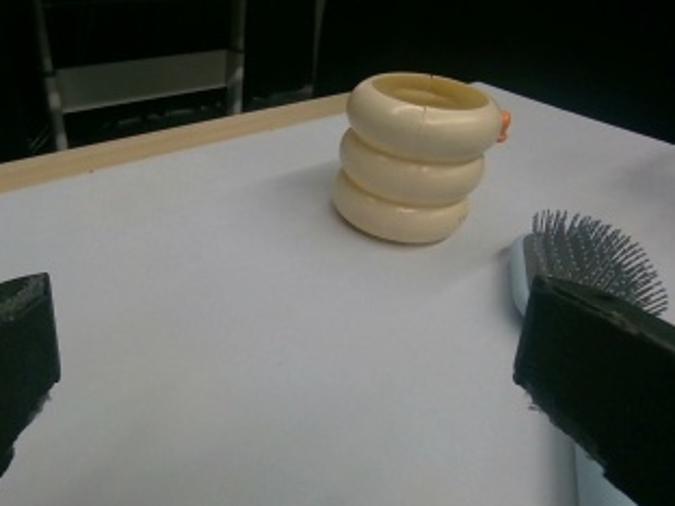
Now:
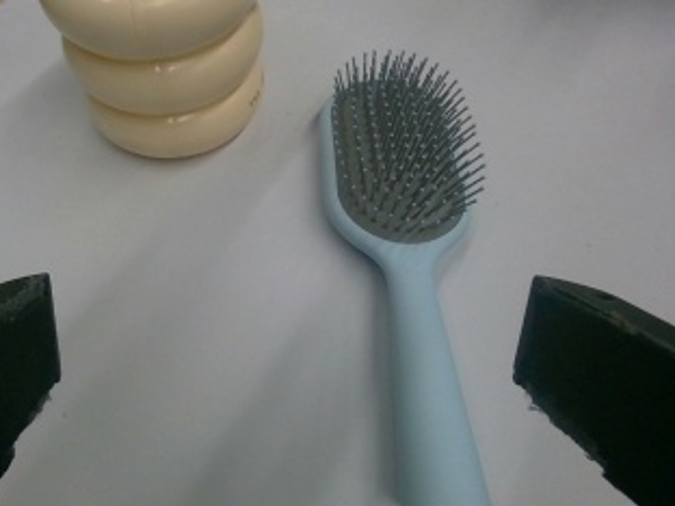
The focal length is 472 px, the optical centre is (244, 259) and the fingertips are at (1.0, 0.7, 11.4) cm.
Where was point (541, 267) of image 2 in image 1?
out of view
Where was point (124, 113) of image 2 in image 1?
[369, 194]
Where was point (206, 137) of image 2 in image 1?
[420, 230]
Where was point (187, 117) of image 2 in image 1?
[412, 210]
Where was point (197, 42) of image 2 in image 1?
[451, 156]
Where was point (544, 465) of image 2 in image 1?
out of view
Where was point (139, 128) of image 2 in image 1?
[374, 208]
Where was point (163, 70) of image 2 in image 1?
[418, 169]
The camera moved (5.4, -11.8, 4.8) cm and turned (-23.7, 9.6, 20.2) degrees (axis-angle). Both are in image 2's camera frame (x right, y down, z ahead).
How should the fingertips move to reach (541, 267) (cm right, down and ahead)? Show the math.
Match in image 1: out of view, so can't triangulate
Depth: about 22.9 cm
Right of the camera: about 14.6 cm
Down from the camera: about 0.4 cm
From the fingertips = (right, down, depth) - fingertips = (14.6, 0.4, 22.9) - (1.0, 0.7, 11.4) = (13.6, -0.3, 11.5) cm
If I closed now, would that point be between the fingertips? no
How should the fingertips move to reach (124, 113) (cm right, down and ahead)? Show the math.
Match in image 1: (369, 194)
Lens distortion: small
Without the rotation = (369, 194) rotated by (23.7, -9.6, -20.2) degrees = (230, -55)
Shift in y = -55 - 113 = -168 px
Pixels from centre = -55 - 259 = -314 px
Depth = (focal length * move down - pixels from centre * move ahead) / shift = (472 * (-11.8) - (-314) * 4.8) / (-168) = (-5569.6 - (-1507.2)) / (-168) = -4062.4 / (-168) = 24.2 cm
Right of the camera = (x - centre x) * depth / focal length = (124 - 244) * 24.2 / 472 = -6.2 cm
Down from the camera = (y - centre y) * depth / focal length = (113 - 259) * 24.2 / 472 = -7.5 cm
From the fingertips = (right, down, depth) - fingertips = (-6.2, -7.5, 24.2) - (1.0, 0.7, 11.4) = (-7.2, -8.2, 12.8) cm
If I closed now, would that point be between the fingertips? no
